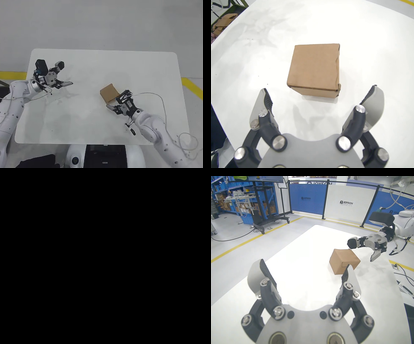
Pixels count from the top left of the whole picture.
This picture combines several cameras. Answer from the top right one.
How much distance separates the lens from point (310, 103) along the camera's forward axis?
0.212 metres

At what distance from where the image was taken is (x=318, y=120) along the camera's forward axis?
0.196m

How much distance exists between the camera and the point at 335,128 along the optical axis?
18.4cm

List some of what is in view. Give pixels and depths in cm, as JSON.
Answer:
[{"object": "small brown cardboard carton", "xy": [315, 70], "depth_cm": 14.4}]

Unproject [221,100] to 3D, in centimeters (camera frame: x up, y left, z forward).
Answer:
(-5.3, 28.8, 26.4)

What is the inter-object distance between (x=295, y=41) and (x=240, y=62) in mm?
202

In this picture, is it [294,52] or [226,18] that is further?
[226,18]

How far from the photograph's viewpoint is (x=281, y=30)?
0.984 feet

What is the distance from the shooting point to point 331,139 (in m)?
0.061

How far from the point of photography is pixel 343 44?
23.8cm

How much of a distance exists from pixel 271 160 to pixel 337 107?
0.542 ft

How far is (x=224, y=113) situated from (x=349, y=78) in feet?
1.209

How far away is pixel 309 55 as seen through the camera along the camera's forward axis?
154 mm

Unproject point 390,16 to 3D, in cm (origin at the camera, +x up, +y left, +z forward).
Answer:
(20.8, -24.1, 23.2)

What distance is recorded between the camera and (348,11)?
0.880 feet

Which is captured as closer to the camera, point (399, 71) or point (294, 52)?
point (294, 52)

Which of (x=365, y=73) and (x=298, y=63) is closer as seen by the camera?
(x=298, y=63)

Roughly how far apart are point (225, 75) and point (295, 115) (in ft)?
0.958
